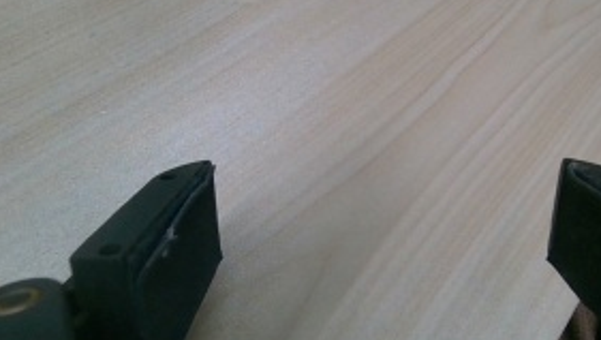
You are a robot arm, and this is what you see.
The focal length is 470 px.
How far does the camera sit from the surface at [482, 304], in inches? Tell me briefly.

The distance from the camera to the surface at [482, 304] is 5.4 inches.

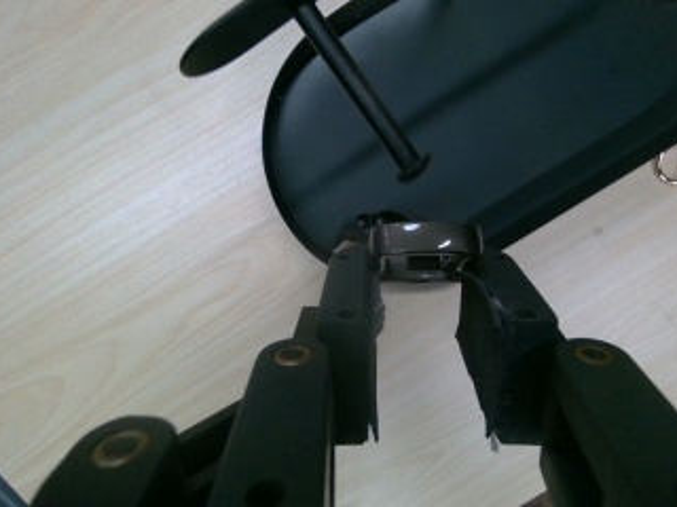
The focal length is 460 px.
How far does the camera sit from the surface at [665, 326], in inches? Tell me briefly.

The distance from the camera to the surface at [665, 326] is 11.5 inches.

